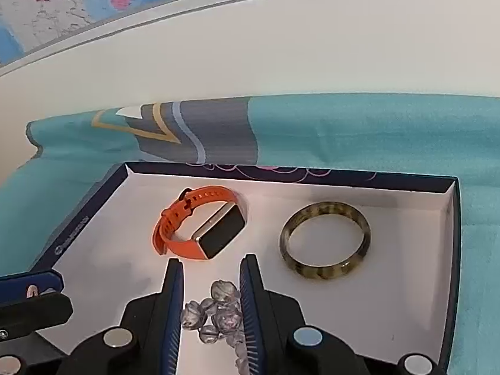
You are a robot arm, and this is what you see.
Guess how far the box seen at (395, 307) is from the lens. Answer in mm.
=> Approx. 180 millimetres.
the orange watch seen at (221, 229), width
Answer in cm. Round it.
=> Approx. 7 centimetres.
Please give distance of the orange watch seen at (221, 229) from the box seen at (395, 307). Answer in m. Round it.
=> Approx. 0.13 metres.
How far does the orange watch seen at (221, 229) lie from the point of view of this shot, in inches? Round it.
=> Approx. 10 inches.
